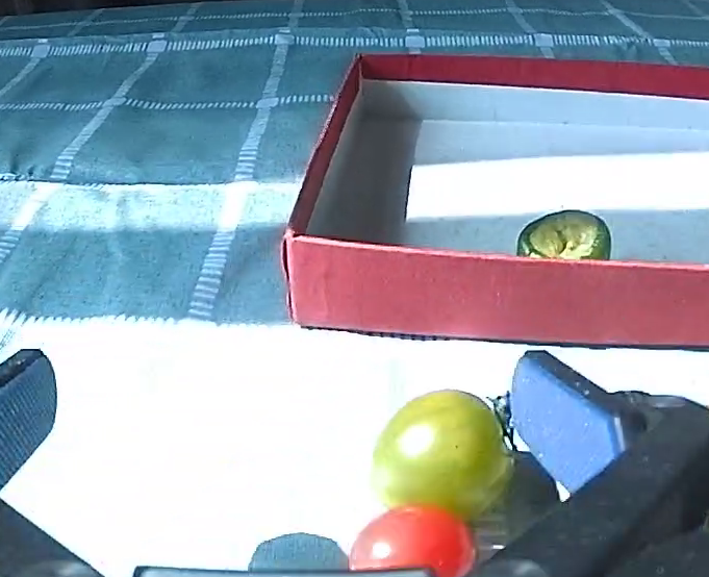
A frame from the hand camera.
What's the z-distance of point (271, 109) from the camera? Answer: 41.9 centimeters
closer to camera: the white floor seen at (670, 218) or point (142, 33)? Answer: the white floor seen at (670, 218)
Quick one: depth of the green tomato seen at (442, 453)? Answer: 17.5 centimeters
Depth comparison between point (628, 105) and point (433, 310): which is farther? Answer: point (628, 105)
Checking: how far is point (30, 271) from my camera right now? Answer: 28.4 centimeters
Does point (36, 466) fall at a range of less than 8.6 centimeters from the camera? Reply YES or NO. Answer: NO
